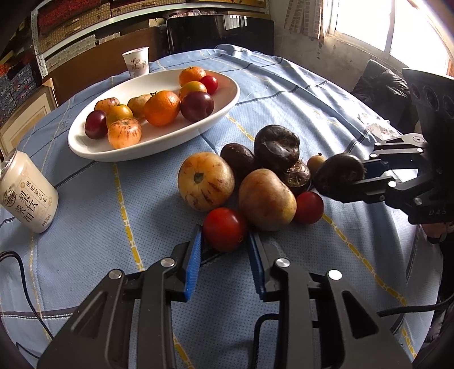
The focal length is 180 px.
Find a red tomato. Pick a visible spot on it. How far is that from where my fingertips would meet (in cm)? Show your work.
Where the fingertips would meet: pixel (224, 232), depth ~ 13.1 cm
Red tomato: pixel (224, 228), depth ~ 10.8 cm
Ahead = object depth - fingertip depth = 10.8 - 13.1 = -2.3 cm
Right of the fingertips ~ 0.0 cm
Down from the fingertips ~ -0.9 cm
Total distance = sqrt(ahead**2 + right**2 + down**2) = sqrt((-2.3)**2 + 0.0**2 + (-0.9)**2) = 2.5 cm
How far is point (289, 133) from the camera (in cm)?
13.7
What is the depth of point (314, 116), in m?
0.241
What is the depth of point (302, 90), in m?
0.287
